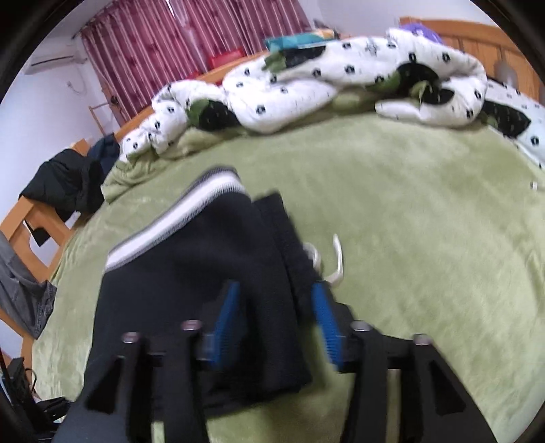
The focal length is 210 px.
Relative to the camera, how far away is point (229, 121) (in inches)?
21.55

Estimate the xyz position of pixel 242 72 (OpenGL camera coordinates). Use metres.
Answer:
(-0.112, 0.531, -0.543)

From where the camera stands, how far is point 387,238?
0.201 metres

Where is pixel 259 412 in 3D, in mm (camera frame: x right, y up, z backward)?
(-14, -147, -125)

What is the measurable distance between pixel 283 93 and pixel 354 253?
0.471 metres

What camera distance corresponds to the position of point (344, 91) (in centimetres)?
44.0

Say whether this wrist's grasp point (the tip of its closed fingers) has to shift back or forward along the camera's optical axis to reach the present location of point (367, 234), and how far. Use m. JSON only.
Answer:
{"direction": "forward", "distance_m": 0.085}

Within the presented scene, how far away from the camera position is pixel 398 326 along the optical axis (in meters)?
0.139

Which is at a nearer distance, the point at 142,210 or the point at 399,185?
the point at 399,185

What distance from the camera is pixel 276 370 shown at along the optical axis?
0.105 metres

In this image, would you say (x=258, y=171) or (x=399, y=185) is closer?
(x=399, y=185)

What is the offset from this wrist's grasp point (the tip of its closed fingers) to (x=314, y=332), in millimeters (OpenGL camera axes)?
(31, -47, -31)

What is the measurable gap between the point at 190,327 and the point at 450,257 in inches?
8.77

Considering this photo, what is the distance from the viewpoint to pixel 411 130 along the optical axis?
343 millimetres

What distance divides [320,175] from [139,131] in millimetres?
684

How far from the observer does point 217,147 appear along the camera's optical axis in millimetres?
591

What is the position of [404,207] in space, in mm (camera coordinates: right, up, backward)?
(155, 31, -219)

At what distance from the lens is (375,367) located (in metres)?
0.052

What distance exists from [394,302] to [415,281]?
0.029m

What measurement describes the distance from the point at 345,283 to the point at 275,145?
37.8 cm

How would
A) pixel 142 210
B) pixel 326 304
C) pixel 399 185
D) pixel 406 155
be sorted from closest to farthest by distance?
pixel 326 304, pixel 399 185, pixel 406 155, pixel 142 210

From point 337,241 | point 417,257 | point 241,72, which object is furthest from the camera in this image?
point 241,72

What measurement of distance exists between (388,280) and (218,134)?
2.011 ft

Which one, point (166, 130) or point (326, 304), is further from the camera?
point (166, 130)

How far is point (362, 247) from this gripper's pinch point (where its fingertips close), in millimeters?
119

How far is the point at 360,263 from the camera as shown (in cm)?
19.3

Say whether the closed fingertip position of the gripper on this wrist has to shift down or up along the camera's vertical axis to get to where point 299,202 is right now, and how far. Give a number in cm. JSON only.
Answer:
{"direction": "up", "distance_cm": 7.9}
